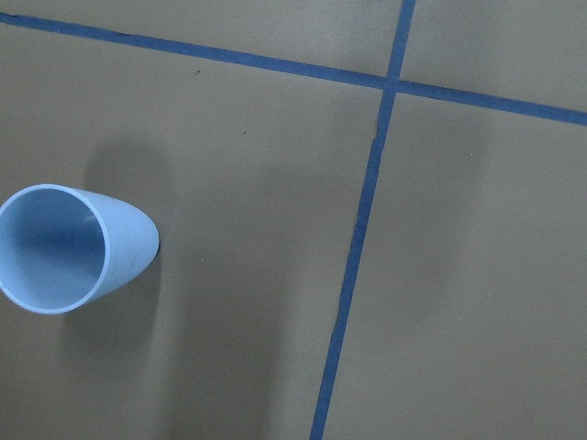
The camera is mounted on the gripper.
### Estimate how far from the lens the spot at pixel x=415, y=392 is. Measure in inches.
13.4 in.

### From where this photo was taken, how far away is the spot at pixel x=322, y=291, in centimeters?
34.5 cm.

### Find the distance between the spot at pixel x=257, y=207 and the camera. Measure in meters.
0.350 m.

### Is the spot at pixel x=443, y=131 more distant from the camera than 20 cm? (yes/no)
Yes.

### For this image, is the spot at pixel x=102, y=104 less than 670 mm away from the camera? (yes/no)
Yes.

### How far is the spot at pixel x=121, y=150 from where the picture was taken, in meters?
0.359 m.

